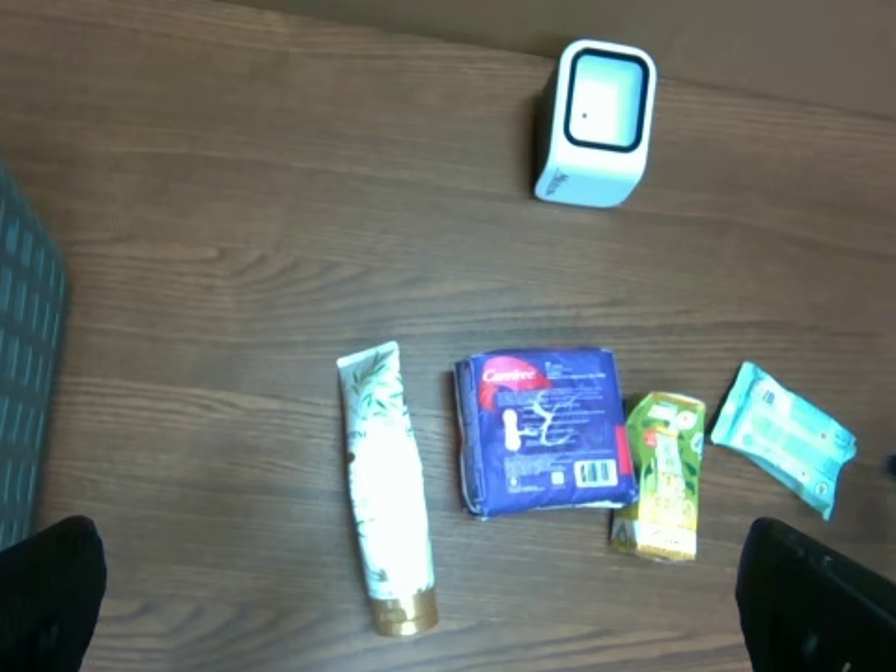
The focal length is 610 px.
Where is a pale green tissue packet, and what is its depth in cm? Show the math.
Location: (771, 426)
Edge pixels: (727, 398), (839, 475)
Span in pixels = √((839 - 727)² + (475 - 398)²) = 136 px
Actual span ≈ 12.4 cm
Distance from the camera = focal length · actual span / span in pixels = 610 · 12.4 / 136 = 55.6 cm
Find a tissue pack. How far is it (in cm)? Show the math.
Location: (544, 460)
Edge pixels: (464, 435), (622, 424)
Span in pixels = √((622 - 464)² + (435 - 424)²) = 158 px
Actual span ≈ 12.5 cm
Distance from the camera = focal length · actual span / span in pixels = 610 · 12.5 / 158 = 48.3 cm
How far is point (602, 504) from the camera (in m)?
0.463
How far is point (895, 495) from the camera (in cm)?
55.9
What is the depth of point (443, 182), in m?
0.567
